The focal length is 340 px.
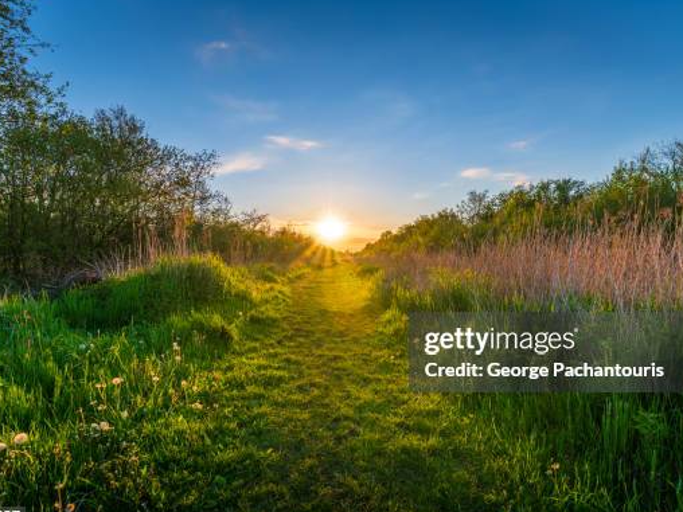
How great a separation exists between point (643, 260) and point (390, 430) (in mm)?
4064

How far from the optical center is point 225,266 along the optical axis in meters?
10.4

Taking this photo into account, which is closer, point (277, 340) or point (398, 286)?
point (277, 340)

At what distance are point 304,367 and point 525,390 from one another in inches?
119

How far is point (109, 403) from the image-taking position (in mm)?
3175

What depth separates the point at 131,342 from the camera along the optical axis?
15.8ft

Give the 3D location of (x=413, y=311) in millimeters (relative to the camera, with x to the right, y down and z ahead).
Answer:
(1653, 1285, 7749)

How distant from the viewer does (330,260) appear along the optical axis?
4269 centimetres

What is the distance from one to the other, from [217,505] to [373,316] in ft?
21.9

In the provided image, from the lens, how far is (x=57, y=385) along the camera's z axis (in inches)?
125

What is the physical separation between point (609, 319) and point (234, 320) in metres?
6.08

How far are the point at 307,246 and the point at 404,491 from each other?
38.9 m

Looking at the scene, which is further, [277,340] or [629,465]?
[277,340]

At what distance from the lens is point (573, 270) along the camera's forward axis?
5.41 metres

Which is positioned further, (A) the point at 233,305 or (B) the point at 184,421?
(A) the point at 233,305

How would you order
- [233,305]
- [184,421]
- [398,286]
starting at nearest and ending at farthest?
[184,421] → [233,305] → [398,286]

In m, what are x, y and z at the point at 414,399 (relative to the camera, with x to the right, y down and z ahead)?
(0.91, 1.80, 4.18)

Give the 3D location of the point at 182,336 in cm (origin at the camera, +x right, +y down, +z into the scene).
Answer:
(-260, 132, 539)

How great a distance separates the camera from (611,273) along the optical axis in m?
4.29

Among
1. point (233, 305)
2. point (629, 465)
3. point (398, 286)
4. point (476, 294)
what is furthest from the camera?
point (398, 286)

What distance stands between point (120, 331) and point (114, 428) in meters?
3.32

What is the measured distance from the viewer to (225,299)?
845 cm

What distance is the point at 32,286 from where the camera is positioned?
12809 mm
